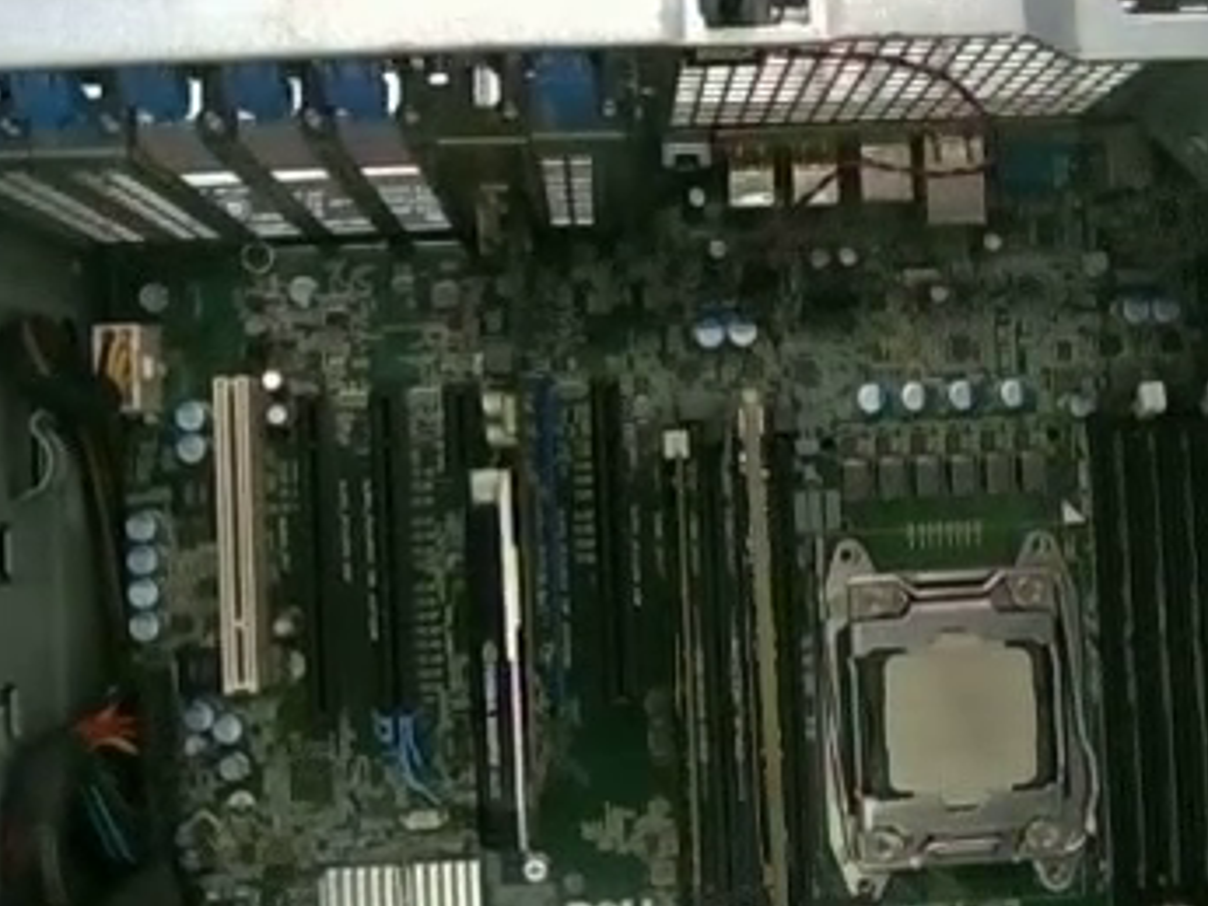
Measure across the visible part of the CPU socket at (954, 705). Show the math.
True span ≈ 8.2 cm
Endpoints: (947, 576), (963, 866)
Span in pixels = √((963 − 947)² + (866 − 576)²) = 290 px
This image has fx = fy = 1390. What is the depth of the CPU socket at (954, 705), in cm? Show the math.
Depth = focal length × true span / span in pixels = 1390 × 8.2 / 290 = 39.3 cm
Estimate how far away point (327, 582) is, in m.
0.384
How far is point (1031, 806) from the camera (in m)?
0.392
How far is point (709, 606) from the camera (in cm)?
39.3
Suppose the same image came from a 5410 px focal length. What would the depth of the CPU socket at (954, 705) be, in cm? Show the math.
Depth = focal length × true span / span in pixels = 5410 × 8.2 / 290 = 153.0 cm
